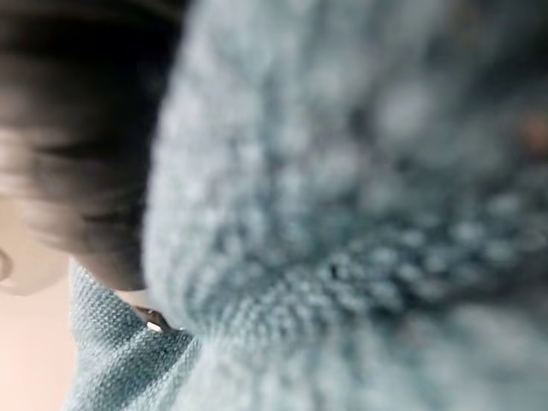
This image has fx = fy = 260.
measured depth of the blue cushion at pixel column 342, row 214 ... 5.1 cm
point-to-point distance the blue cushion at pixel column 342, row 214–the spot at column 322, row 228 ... 0.5 cm
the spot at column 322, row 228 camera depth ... 5.3 cm
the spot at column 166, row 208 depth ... 6.5 cm
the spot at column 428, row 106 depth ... 4.4 cm
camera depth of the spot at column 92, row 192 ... 6.1 cm
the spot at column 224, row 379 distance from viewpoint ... 6.6 cm
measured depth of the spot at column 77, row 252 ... 7.0 cm
